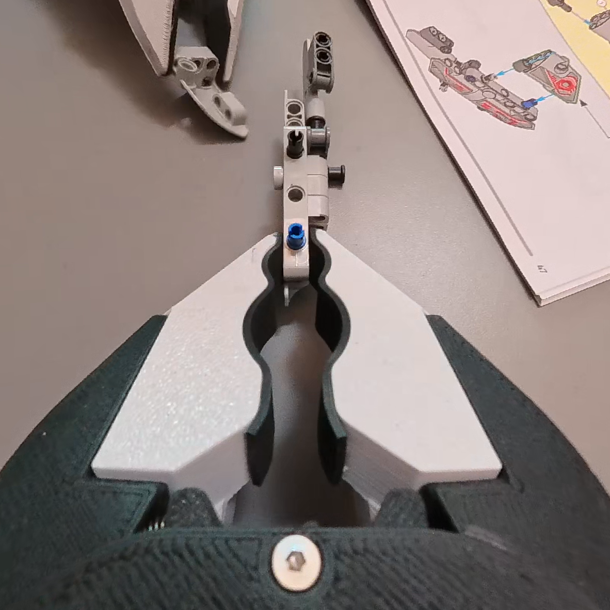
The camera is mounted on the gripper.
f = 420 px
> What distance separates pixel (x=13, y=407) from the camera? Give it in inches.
5.9 inches.
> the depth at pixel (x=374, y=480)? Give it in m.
0.072 meters.
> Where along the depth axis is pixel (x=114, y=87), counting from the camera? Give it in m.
0.181 meters.
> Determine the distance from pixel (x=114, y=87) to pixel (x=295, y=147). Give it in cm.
10.9 centimeters.
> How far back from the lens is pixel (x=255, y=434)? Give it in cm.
7.3 centimeters.
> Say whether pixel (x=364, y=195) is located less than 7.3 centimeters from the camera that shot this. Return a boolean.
False
